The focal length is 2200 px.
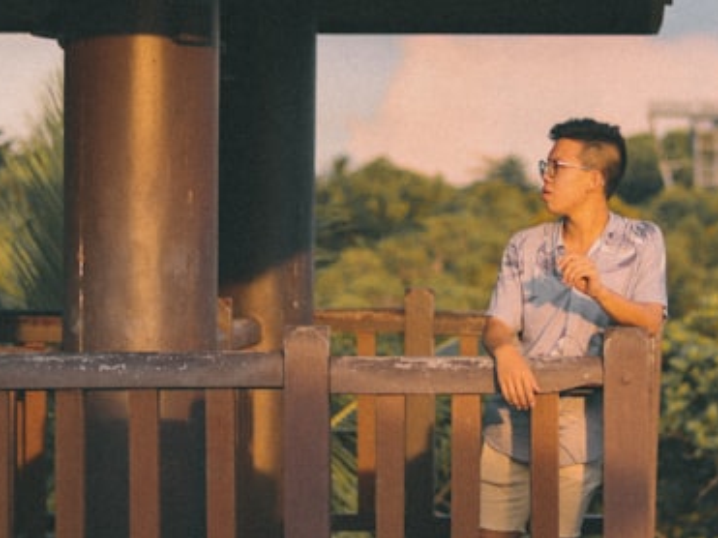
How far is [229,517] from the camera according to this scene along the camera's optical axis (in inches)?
223

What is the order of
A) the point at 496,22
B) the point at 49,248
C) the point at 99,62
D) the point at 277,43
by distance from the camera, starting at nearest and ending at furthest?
the point at 99,62 → the point at 277,43 → the point at 496,22 → the point at 49,248

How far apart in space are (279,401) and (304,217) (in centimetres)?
78

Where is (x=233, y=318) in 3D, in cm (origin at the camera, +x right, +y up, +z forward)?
(-48, -19, 856)

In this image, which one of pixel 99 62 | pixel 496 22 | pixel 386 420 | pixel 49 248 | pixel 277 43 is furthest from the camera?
pixel 49 248

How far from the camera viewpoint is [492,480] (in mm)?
5982

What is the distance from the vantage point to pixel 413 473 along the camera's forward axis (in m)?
9.14

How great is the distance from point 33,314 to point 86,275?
7.87ft

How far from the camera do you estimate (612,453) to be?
5.56 metres

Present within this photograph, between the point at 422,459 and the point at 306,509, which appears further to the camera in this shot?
the point at 422,459

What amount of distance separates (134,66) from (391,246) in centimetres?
4877

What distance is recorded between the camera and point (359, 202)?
227 ft

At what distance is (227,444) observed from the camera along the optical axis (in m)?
5.63

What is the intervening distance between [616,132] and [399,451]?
121cm

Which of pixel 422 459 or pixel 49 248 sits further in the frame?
pixel 49 248

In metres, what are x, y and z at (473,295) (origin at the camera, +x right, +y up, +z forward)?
(2.33, -0.53, 44.95)

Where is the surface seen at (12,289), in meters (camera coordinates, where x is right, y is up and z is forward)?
(-3.12, -0.17, 20.27)

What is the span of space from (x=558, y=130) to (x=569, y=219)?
24cm

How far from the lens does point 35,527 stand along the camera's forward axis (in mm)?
8856

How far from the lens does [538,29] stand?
10407 mm

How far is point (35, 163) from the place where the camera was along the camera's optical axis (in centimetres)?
1927

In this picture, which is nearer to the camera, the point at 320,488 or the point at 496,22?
the point at 320,488

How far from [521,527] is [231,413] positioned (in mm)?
914
